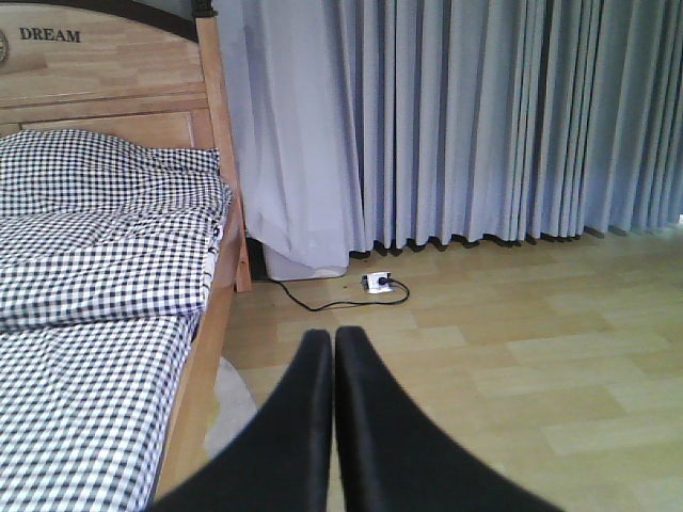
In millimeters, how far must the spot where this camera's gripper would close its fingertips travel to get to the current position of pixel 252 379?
1578

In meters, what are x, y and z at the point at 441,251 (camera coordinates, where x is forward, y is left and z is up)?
(2.389, -0.493, -0.083)

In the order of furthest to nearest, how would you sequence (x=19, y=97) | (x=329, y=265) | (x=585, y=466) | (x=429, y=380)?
(x=329, y=265)
(x=19, y=97)
(x=429, y=380)
(x=585, y=466)

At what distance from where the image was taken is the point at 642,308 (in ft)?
6.153

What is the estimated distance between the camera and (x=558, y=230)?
2.369 m

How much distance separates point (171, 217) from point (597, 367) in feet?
4.253

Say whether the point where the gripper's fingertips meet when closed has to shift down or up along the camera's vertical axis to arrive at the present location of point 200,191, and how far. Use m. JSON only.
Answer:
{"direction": "up", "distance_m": 0.161}

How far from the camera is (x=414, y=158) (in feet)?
7.303

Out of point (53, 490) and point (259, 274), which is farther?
point (259, 274)

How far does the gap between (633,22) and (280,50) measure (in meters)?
1.380

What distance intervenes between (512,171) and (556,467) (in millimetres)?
1287

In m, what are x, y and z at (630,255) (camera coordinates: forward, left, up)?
(2.254, -1.252, -0.095)

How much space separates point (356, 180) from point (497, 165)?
24.23 inches

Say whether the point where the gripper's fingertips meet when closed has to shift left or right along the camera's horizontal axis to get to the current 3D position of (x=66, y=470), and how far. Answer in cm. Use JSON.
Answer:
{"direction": "left", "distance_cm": 34.9}

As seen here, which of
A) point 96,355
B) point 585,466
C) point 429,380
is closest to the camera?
point 96,355

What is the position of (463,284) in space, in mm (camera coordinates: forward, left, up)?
(2103, -522, -203)

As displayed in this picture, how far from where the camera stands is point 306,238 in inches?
82.41

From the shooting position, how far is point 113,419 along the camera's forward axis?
0.792m

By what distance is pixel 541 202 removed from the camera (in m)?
2.303

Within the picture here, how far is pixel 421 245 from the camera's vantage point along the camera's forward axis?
2379 mm

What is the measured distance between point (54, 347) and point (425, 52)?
5.416 ft

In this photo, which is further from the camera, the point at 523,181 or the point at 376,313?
the point at 523,181

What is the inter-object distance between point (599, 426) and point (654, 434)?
127 millimetres

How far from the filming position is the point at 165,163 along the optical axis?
1.834m

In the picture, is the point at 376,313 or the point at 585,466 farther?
the point at 376,313

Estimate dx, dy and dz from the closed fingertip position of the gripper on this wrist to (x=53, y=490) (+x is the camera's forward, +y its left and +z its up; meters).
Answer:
(0.558, 0.352, -0.297)

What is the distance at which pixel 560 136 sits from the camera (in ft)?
7.298
